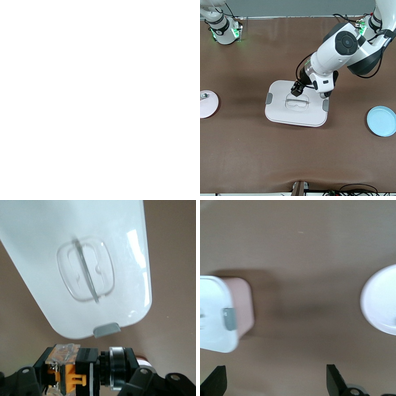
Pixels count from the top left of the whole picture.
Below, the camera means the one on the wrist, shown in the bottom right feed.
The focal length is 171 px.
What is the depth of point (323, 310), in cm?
52.0
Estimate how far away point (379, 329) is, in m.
0.457
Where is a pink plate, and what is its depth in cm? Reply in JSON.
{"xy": [390, 299], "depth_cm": 43.5}
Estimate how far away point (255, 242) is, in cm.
54.3
